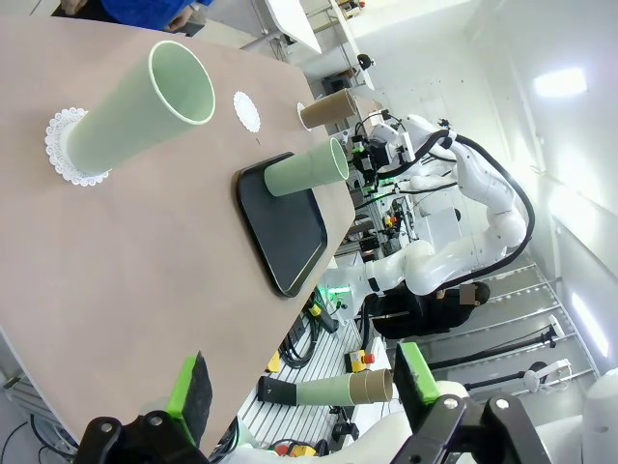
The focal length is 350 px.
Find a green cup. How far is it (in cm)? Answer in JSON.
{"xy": [323, 164], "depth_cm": 65.6}
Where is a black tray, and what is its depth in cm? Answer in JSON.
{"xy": [286, 226], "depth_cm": 77.8}
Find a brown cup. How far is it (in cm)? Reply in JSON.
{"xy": [335, 106], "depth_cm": 99.1}
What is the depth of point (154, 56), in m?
0.27
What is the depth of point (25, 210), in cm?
24.9
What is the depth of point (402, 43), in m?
4.21
